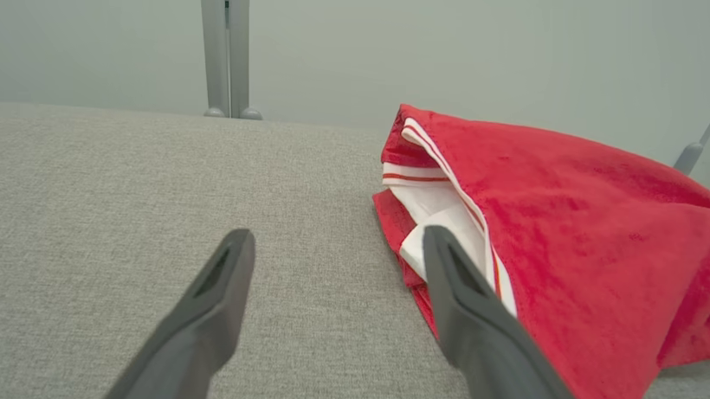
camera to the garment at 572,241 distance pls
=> About 23.2 centimetres
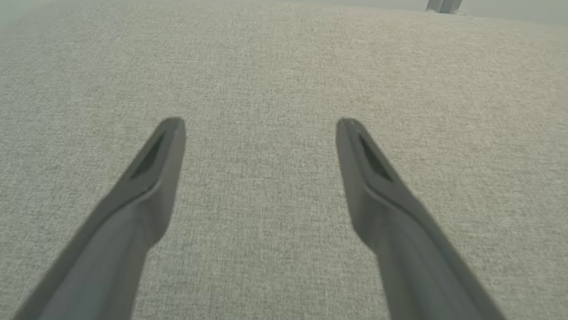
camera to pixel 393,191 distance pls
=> About 8.7 centimetres
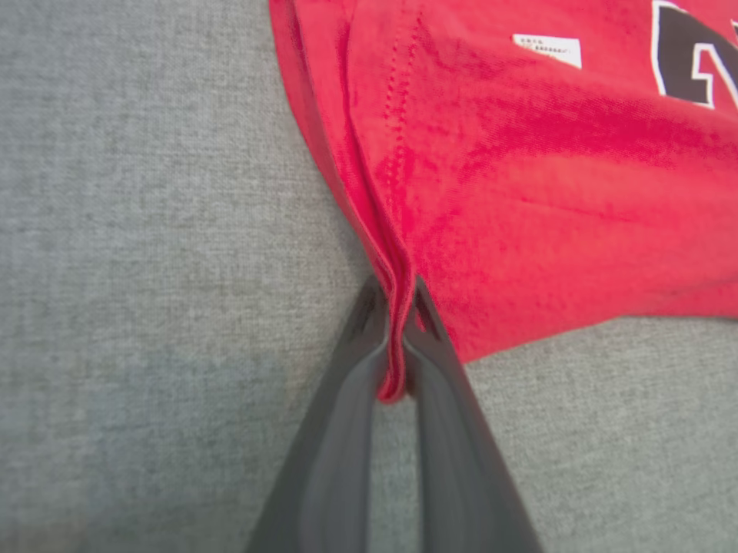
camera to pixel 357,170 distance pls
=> About 9.7 centimetres
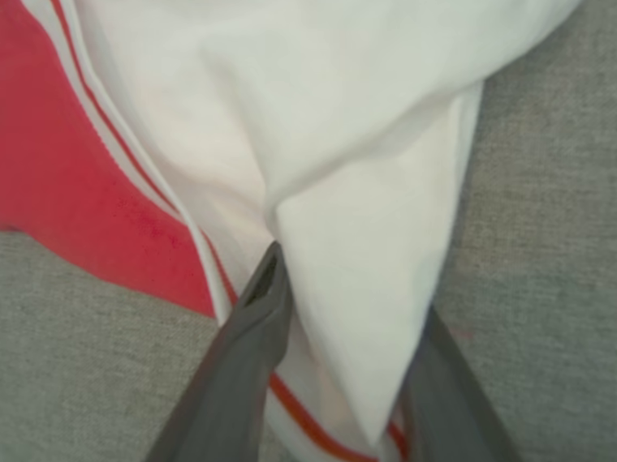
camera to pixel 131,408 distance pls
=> About 11.7 centimetres
